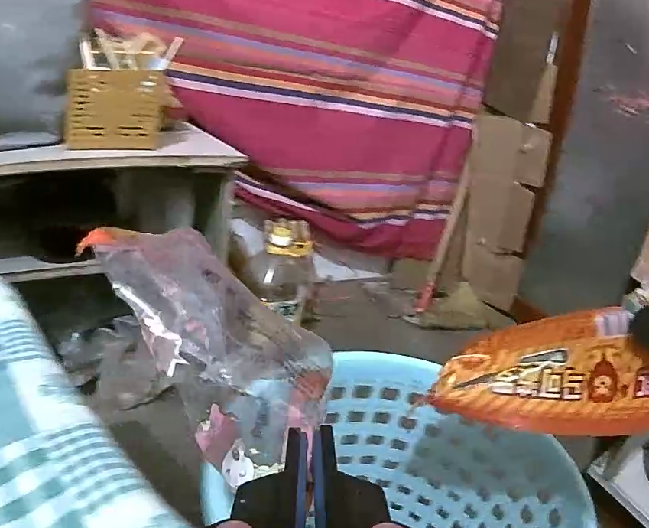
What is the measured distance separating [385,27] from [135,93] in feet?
2.617

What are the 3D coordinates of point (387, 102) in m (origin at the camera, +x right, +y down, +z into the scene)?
(0.182, -0.472, 1.311)

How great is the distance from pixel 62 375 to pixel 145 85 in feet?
1.761

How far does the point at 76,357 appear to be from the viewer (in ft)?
2.781

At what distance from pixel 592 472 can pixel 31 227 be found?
3.977 ft

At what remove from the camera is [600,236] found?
139.4 centimetres

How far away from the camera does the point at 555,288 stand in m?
1.549

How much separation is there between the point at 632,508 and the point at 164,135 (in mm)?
1191

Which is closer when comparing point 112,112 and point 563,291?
point 112,112

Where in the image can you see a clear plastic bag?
(225, 343)

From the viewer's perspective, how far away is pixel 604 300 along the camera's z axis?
4.583 feet

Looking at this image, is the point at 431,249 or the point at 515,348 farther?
the point at 431,249

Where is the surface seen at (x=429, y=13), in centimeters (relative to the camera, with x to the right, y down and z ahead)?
(31.1, -75.4, 124.5)

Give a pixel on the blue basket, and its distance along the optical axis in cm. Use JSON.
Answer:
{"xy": [501, 490], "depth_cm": 32.9}

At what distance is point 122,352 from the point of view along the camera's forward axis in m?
0.894

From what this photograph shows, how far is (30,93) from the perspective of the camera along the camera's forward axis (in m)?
0.624

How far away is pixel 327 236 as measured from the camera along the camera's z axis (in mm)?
1486

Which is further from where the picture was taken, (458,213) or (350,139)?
(458,213)

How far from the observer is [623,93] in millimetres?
1257
